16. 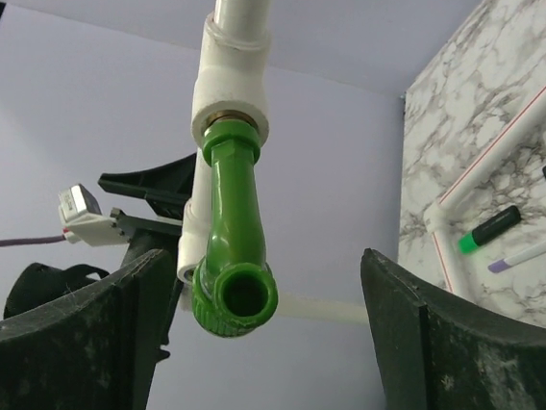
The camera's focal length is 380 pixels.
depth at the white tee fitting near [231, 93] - 19.4 cm
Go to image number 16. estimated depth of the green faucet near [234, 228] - 14.2 cm
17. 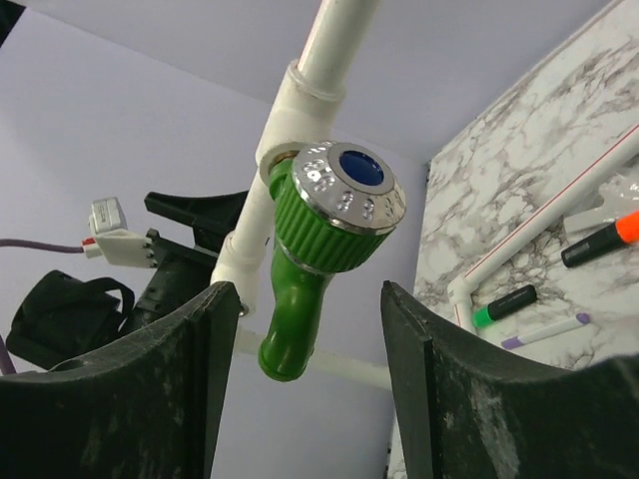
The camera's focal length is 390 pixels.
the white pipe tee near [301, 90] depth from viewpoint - 19.3 cm
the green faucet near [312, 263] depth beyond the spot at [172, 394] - 3.7 cm
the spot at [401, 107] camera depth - 83.9 cm
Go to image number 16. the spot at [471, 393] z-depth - 6.2 cm
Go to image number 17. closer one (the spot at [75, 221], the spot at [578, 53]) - The spot at [578, 53]
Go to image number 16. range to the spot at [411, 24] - 74.1 cm
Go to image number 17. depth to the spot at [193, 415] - 10.0 cm
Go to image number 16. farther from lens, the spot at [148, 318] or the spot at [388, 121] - The spot at [388, 121]
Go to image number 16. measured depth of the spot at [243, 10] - 18.9 cm
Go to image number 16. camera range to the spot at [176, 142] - 80.6 cm
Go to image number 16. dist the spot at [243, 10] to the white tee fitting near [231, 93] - 4.1 cm
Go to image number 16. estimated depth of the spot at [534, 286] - 42.6 cm
